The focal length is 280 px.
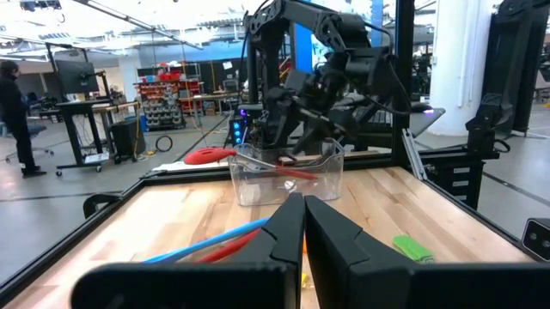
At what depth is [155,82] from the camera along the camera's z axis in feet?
15.338

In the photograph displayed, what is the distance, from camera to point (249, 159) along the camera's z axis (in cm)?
52.8

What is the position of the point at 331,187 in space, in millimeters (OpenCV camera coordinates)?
(109, 63, 564)

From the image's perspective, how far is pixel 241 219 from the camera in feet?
1.728

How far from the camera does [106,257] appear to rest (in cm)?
44.6

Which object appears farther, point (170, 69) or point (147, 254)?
point (170, 69)

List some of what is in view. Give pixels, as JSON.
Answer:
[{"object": "clear tray", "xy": [288, 175]}]

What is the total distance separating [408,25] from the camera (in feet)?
2.136

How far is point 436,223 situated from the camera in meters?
0.479

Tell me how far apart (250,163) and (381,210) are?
0.266 m

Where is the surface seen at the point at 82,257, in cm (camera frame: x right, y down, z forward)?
(-32.0, 16.5, 45.3)

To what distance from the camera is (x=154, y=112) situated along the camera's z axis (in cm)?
473.2

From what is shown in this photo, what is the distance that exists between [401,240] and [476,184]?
542mm

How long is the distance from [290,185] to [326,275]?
0.476 meters

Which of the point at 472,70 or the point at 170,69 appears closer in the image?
the point at 472,70

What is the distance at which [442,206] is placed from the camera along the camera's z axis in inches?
20.85

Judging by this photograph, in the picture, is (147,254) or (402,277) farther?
(147,254)

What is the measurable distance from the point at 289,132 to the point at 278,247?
0.470 meters
